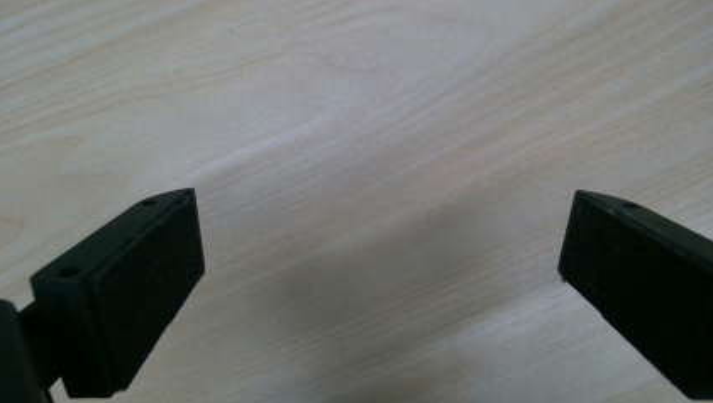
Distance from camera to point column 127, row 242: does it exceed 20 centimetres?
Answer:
No.
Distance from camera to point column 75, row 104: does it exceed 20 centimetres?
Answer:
No.
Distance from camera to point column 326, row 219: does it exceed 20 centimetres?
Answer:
No.
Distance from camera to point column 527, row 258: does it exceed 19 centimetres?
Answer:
No.
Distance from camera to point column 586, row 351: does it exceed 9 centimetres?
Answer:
Yes.
